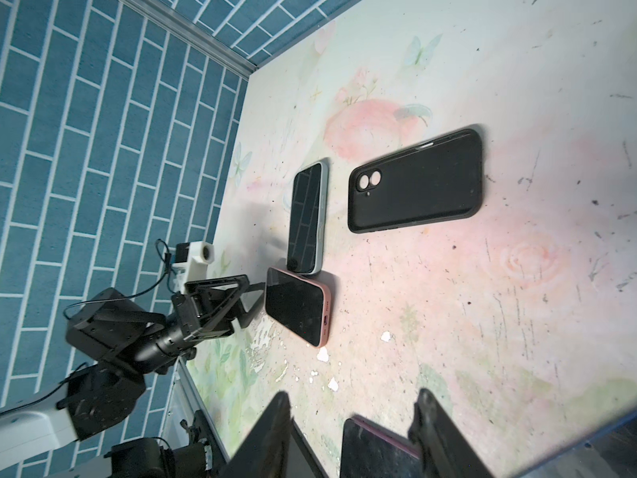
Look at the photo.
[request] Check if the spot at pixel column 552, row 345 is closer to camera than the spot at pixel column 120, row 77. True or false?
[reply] true
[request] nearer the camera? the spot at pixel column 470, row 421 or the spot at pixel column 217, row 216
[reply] the spot at pixel column 470, row 421
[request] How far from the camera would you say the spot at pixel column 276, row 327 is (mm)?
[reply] 421 millimetres
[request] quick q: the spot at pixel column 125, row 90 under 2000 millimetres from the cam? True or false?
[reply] true
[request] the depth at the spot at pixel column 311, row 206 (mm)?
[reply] 384 millimetres
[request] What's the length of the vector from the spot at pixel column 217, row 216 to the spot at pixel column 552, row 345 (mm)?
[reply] 750 millimetres
